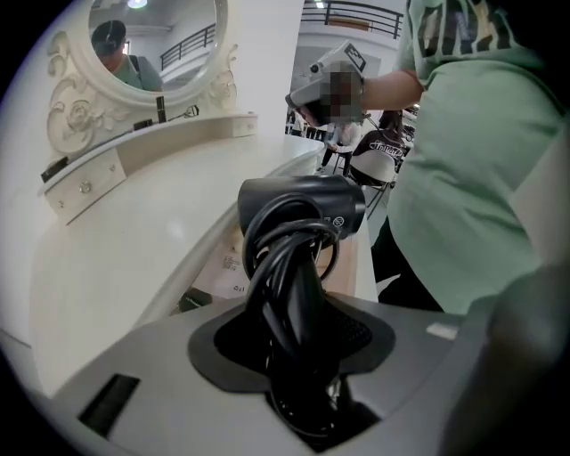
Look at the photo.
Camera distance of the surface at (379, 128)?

Approximately 85.6 centimeters.

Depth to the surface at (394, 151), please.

Approximately 86.4 centimeters.

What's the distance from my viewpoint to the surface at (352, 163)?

Approximately 120.6 centimeters.

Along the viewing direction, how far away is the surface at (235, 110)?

Approximately 47.6 centimeters.

